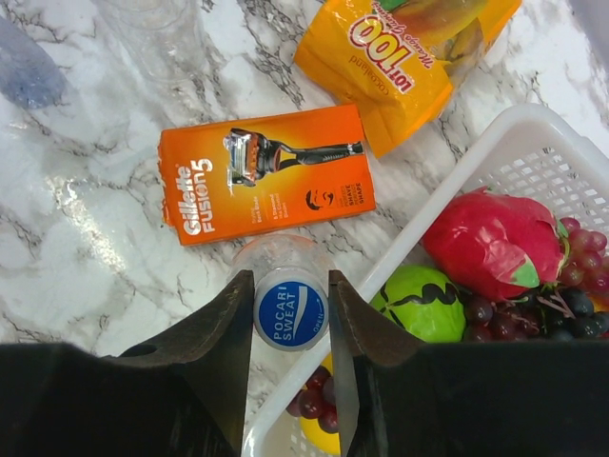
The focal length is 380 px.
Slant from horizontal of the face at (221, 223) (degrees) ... 5
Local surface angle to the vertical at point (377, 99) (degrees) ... 9
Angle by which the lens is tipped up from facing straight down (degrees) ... 9
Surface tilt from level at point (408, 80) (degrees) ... 11
